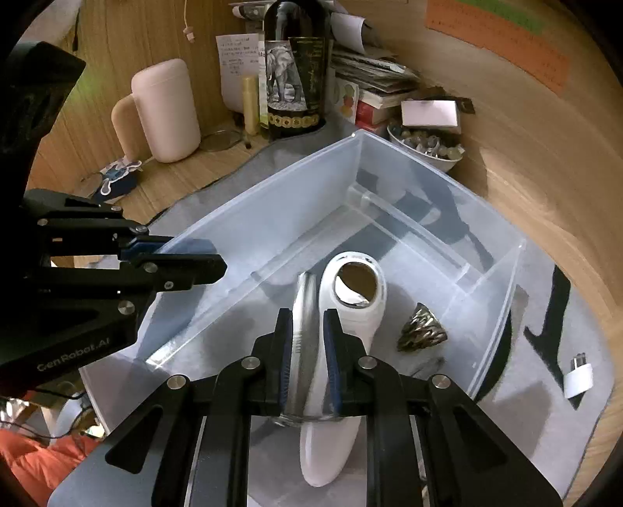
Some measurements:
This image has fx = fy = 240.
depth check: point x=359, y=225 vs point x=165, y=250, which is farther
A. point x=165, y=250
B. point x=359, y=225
B
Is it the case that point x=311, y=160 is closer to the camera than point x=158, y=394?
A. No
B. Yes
A
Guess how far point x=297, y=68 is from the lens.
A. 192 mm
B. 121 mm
A
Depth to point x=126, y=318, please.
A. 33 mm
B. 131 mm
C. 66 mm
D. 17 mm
C
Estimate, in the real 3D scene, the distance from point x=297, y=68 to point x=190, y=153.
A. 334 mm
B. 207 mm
B
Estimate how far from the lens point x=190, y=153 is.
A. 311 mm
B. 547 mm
A
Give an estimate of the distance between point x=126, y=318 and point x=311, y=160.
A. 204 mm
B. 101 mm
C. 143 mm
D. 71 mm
C
